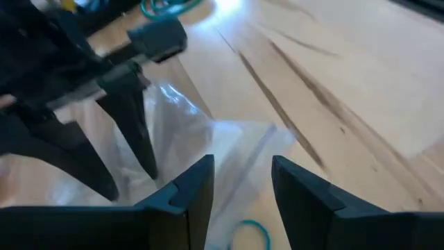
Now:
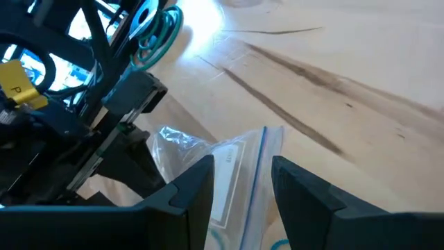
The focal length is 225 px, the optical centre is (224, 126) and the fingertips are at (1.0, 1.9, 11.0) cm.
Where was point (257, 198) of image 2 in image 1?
[241, 188]
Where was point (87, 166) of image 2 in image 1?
[83, 91]
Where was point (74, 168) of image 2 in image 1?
[67, 86]
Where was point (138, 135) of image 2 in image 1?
[142, 80]
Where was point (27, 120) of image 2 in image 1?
[45, 15]
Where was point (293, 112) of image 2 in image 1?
[294, 119]
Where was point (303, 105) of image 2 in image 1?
[304, 116]
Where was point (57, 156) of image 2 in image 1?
[57, 67]
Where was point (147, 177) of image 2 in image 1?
[138, 125]
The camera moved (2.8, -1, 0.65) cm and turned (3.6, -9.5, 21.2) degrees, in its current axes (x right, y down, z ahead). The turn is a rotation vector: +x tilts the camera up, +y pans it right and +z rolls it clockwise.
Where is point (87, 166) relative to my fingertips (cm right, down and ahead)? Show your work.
Same point in image 1: (83, 91)
Lens distortion: small
With the camera's turn undone = (83, 91) rotated by (-3.6, 9.5, -21.2) degrees = (130, 150)
Shift in x = 130 − 87 = 43 px
Pixels from centre = 130 − 224 = -94 px
Depth = (focal length × move right − pixels from centre × move ahead) ÷ shift = (225 × 2.8 − (-94) × 0.65) ÷ 43 = (630 − (-61.1)) ÷ 43 = 691.1 ÷ 43 = 16.1 cm
Right of the camera = (x − centre x) × depth ÷ focal length = (87 − 224) × 16.1 ÷ 225 = -9.8 cm
Down from the camera = (y − centre y) × depth ÷ focal length = (166 − 126) × 16.1 ÷ 225 = 2.9 cm
From the fingertips = (right, down, depth) − fingertips = (-9.8, 2.9, 16.1) − (1.0, 1.9, 11.0) = (-10.8, 1.0, 5.1) cm
Between the fingers? no
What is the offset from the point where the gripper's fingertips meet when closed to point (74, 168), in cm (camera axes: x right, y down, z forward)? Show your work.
Same point in image 1: (67, 86)
Lens distortion: small
With the camera's turn undone = (67, 86) rotated by (-3.6, 9.5, -21.2) degrees = (116, 150)
Shift in x = 116 − 74 = 42 px
Pixels from centre = 116 − 224 = -108 px
Depth = (focal length × move right − pixels from centre × move ahead) ÷ shift = (225 × 2.8 − (-108) × 0.65) ÷ 42 = (630 − (-70.2)) ÷ 42 = 700.2 ÷ 42 = 16.7 cm
Right of the camera = (x − centre x) × depth ÷ focal length = (74 − 224) × 16.7 ÷ 225 = -11.1 cm
Down from the camera = (y − centre y) × depth ÷ focal length = (168 − 126) × 16.7 ÷ 225 = 3.1 cm
From the fingertips = (right, down, depth) − fingertips = (-11.1, 3.1, 16.7) − (1.0, 1.9, 11.0) = (-12.1, 1.2, 5.7) cm
Between the fingers? no
